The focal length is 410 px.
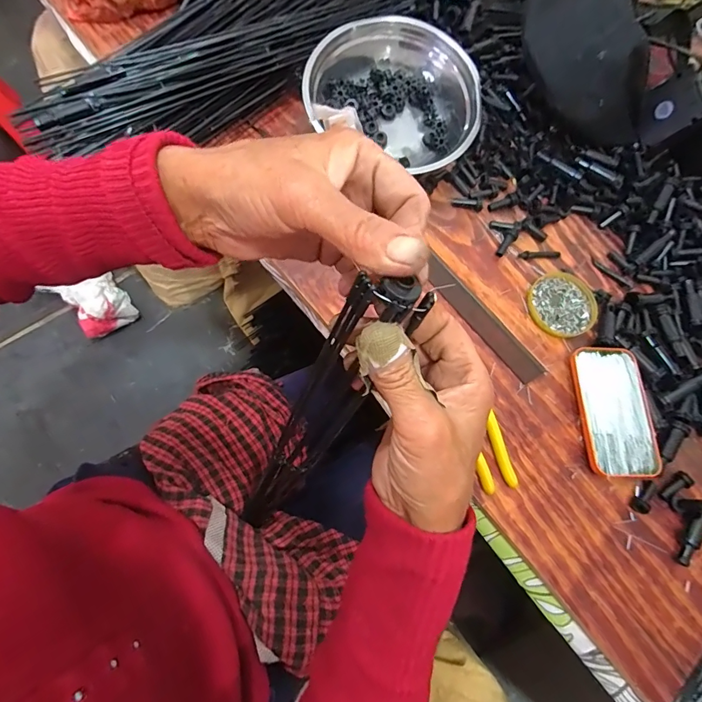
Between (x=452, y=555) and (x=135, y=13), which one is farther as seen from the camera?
(x=135, y=13)

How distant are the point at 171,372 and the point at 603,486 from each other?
1075 millimetres

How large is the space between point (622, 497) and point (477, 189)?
1.359ft

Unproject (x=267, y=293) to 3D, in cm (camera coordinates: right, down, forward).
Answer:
(-25.9, -17.9, 127.7)

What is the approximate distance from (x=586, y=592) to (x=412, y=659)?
0.895 ft

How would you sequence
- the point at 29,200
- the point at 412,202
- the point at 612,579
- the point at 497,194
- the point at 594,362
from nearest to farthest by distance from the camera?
1. the point at 412,202
2. the point at 29,200
3. the point at 612,579
4. the point at 594,362
5. the point at 497,194

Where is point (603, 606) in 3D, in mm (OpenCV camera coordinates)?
(254, 256, 413)

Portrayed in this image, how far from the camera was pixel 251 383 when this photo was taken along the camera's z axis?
63.4 cm

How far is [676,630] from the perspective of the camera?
1.356ft

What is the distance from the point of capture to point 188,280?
118.9 centimetres

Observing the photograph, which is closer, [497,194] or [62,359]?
[497,194]

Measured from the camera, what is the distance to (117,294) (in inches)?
46.10

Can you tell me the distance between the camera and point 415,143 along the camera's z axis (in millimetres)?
569

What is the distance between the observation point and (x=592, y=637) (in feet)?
1.338

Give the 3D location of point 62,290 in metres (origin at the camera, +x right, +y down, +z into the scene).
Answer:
(-0.779, -0.164, 1.111)

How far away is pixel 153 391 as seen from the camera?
1.146 m

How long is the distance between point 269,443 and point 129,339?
32.73 inches

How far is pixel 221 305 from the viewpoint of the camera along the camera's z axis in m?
1.272

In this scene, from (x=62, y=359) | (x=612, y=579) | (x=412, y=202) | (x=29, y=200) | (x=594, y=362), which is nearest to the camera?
(x=412, y=202)

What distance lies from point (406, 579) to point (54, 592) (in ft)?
0.622

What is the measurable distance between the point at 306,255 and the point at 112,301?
109.8 cm

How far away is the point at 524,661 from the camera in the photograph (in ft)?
2.943

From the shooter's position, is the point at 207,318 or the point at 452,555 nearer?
the point at 452,555
